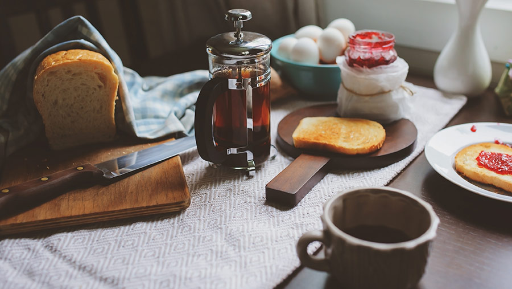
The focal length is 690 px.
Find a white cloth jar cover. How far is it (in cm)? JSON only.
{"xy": [375, 92], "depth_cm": 99.3}
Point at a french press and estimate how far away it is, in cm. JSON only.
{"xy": [235, 98], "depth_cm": 88.8}
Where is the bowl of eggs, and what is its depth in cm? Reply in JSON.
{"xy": [312, 58], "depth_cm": 108.7}
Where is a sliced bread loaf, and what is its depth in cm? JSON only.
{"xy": [75, 97], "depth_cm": 97.3}
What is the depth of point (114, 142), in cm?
100.0
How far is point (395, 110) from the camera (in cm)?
100.4
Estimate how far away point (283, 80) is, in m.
1.118
